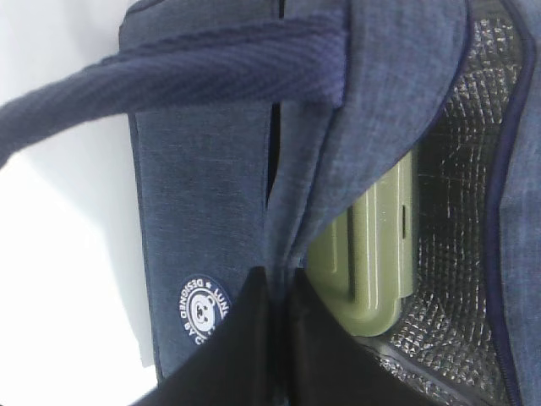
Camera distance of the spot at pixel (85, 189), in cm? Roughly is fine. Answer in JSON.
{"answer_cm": 23}
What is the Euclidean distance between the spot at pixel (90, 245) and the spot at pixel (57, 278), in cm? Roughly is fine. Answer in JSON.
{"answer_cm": 2}
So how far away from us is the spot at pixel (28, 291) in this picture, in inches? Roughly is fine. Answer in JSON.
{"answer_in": 9}
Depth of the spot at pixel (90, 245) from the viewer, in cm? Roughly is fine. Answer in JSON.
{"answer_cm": 24}
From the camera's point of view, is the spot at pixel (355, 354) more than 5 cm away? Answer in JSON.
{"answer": true}
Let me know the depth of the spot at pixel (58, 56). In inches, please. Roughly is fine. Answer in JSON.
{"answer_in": 8}
